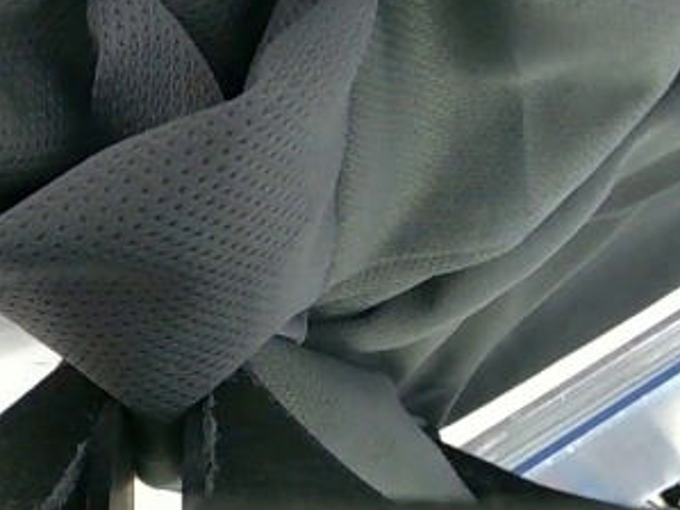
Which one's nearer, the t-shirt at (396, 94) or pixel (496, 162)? The t-shirt at (396, 94) sits closer.
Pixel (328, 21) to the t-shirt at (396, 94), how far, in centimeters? I'd say 3.0 centimeters.
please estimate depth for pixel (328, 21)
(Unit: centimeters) It's about 9.9 centimeters away.
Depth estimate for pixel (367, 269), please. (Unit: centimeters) About 16.3 centimeters.
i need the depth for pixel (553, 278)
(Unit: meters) Somewhere near 0.237 meters.
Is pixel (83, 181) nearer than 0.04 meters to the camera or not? No.
